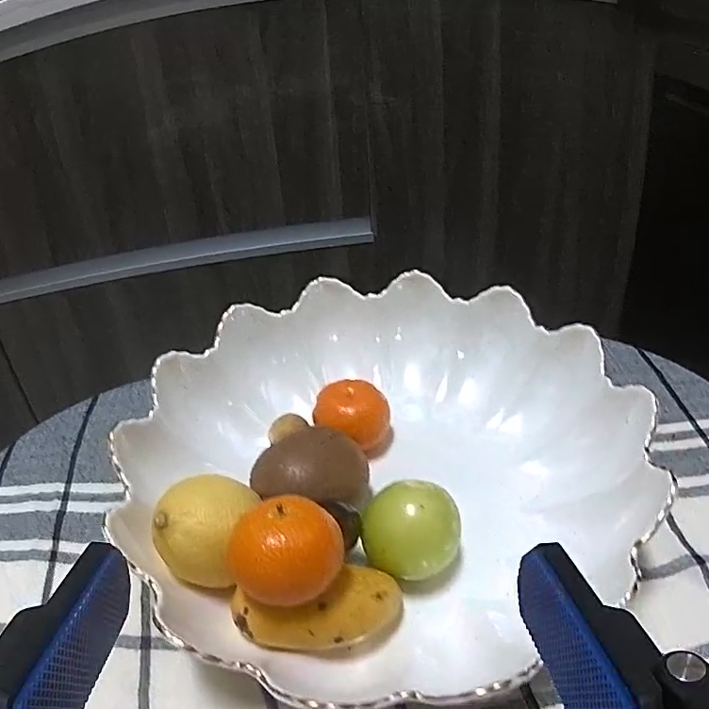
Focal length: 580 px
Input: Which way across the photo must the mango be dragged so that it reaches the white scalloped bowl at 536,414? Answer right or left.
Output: right
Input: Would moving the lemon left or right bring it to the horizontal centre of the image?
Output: right
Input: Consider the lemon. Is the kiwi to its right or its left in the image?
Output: right
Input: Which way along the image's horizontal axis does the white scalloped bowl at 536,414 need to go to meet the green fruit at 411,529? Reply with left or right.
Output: left
